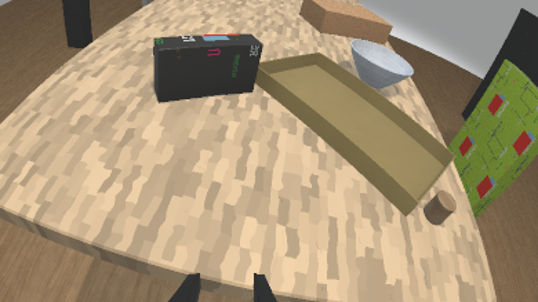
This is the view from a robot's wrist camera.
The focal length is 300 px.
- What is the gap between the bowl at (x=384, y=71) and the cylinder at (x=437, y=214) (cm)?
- roughly 21 centimetres
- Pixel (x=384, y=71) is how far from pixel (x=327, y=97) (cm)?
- roughly 10 centimetres
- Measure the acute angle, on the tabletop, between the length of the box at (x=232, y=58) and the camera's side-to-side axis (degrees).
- roughly 26 degrees
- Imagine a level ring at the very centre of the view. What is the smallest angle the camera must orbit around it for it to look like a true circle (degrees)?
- roughly 48 degrees
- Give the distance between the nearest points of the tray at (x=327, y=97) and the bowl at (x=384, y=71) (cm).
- roughly 3 centimetres
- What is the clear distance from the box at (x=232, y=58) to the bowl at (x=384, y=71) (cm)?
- roughly 18 centimetres
